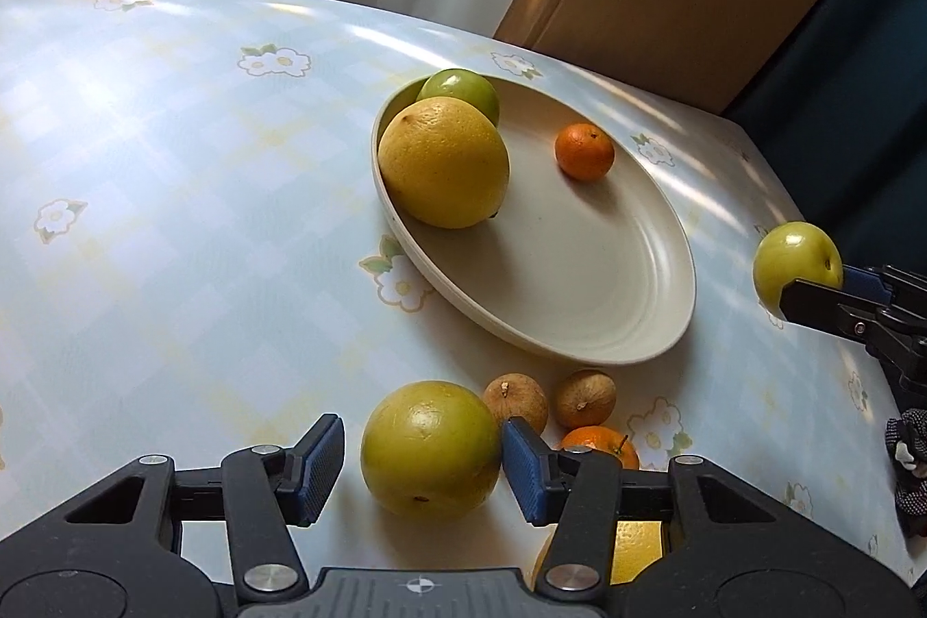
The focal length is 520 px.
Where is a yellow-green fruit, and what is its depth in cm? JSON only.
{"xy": [444, 162], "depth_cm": 20.7}
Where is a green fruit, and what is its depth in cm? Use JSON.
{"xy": [471, 87], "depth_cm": 24.7}
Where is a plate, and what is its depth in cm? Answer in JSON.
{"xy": [581, 273], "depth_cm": 26.7}
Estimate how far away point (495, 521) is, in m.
0.184
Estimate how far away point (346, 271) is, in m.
0.218
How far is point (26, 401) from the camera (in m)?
0.140
